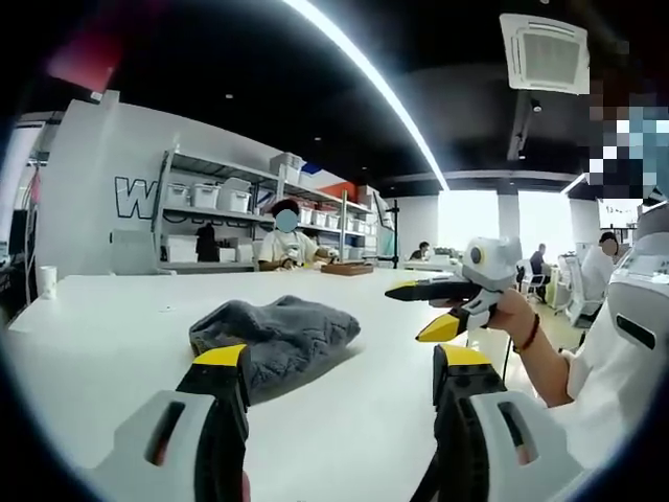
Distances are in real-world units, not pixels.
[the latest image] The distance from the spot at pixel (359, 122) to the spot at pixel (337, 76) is 1093 millimetres.
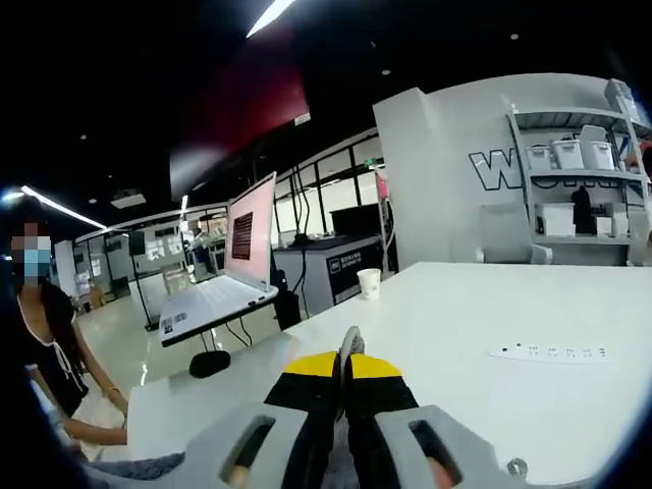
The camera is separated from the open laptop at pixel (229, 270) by 614 millimetres.
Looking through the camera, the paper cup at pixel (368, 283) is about 656 millimetres away.
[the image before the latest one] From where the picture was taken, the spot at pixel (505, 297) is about 237 millimetres away.
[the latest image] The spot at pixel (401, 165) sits 2472 millimetres from the camera.
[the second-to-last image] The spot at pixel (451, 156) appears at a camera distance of 3832 millimetres.
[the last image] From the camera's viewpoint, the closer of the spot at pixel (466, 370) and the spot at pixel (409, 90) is the spot at pixel (466, 370).
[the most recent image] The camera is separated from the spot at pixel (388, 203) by 2652 millimetres.
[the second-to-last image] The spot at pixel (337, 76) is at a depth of 2056 millimetres.
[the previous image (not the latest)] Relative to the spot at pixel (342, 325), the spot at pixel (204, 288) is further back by 404 millimetres.
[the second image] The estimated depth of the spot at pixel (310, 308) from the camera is 2452 millimetres.
